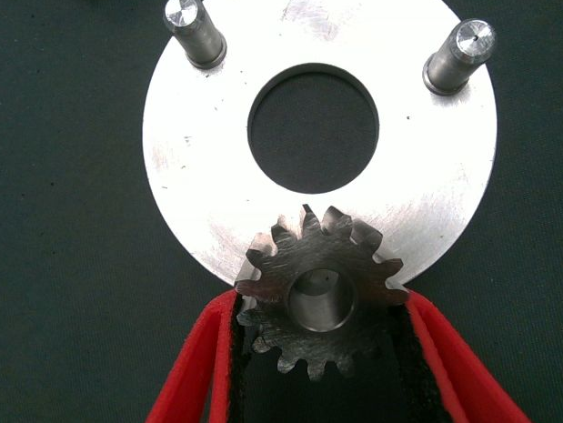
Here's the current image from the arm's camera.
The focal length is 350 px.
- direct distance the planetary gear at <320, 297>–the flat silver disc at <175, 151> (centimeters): 8.4
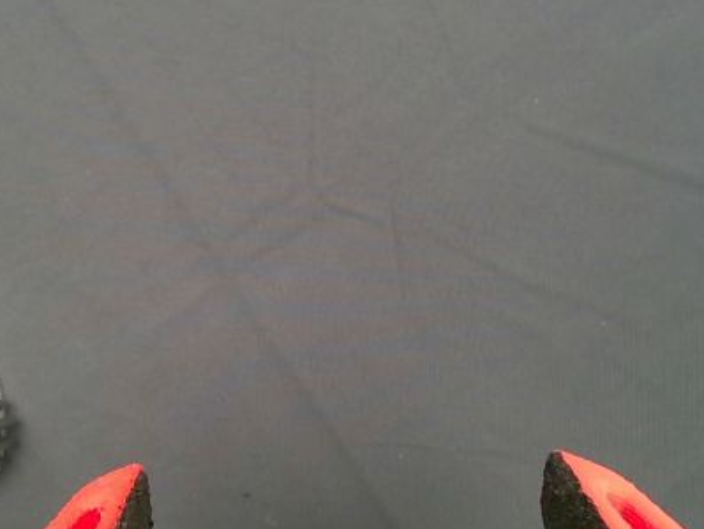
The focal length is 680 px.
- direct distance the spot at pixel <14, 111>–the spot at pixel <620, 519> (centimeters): 28.7
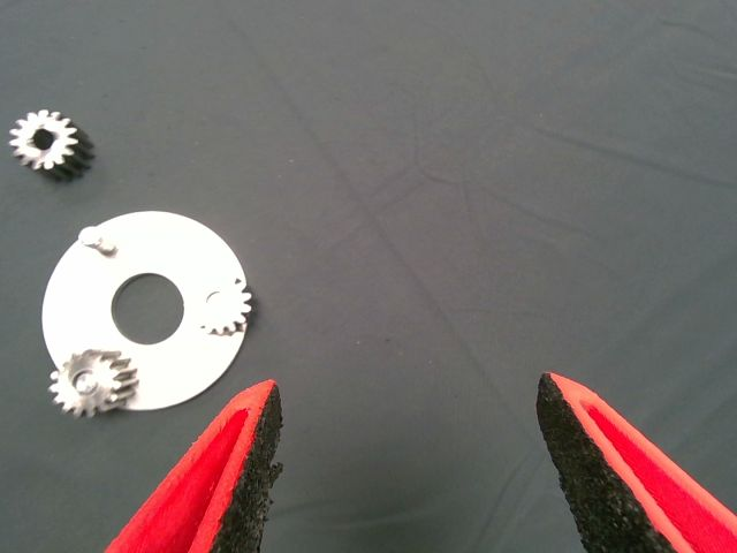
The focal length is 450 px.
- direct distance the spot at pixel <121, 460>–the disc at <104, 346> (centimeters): 7.9
